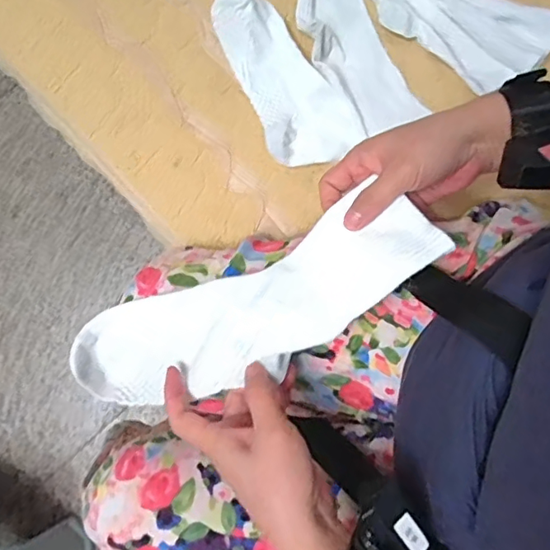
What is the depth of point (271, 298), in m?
0.378
